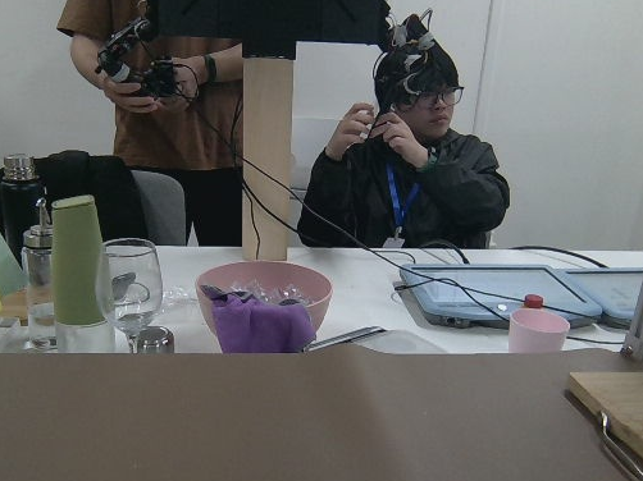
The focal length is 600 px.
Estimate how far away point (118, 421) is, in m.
0.514
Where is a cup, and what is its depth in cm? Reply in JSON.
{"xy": [537, 329], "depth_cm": 83.1}
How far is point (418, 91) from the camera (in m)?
1.287
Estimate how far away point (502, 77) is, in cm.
246.4
